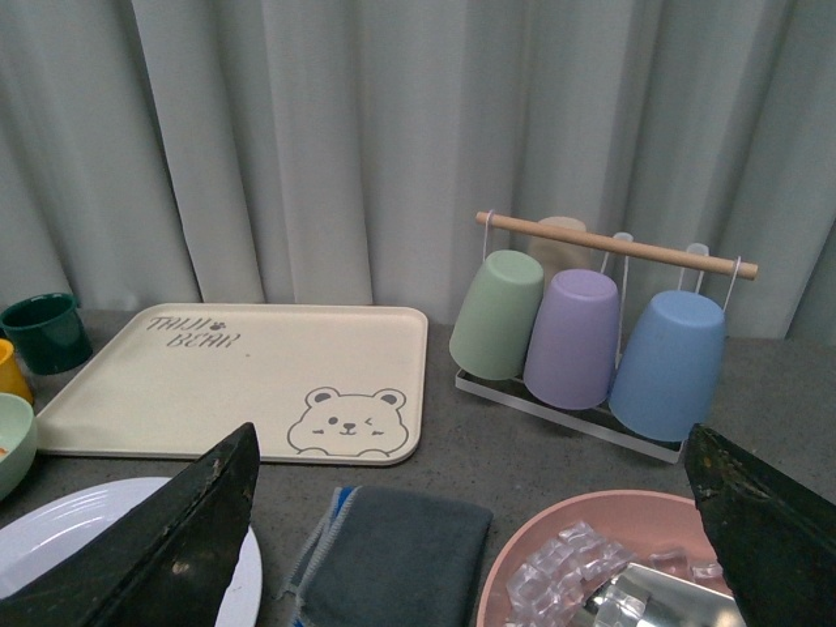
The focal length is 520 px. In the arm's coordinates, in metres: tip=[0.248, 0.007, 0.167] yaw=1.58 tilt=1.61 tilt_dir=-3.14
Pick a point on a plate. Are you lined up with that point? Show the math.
Plate: pixel (65, 523)
Where the gripper would land if lowered straight down: below the picture
Error right in the picture ~ -0.293 m
Error up in the picture ~ 0.206 m
Picture right, in the arm's axes = (cos(yaw), sin(yaw)) = (cos(1.58), sin(1.58)) = (-0.009, 1.000)
Picture up, in the arm's axes = (-sin(yaw), cos(yaw)) = (-1.000, -0.009)
Move = error right * picture right + error up * picture up = -0.293 * (-0.009, 1.000) + 0.206 * (-1.000, -0.009) = (-0.203, -0.295) m
New position = tip + move = (0.248, 0.007) + (-0.203, -0.295) = (0.045, -0.288) m
Distance to move = sqrt((-0.203)**2 + (-0.295)**2) = 0.358 m
Lined up (within 0.02 m)? 0.358 >= 0.02, so no
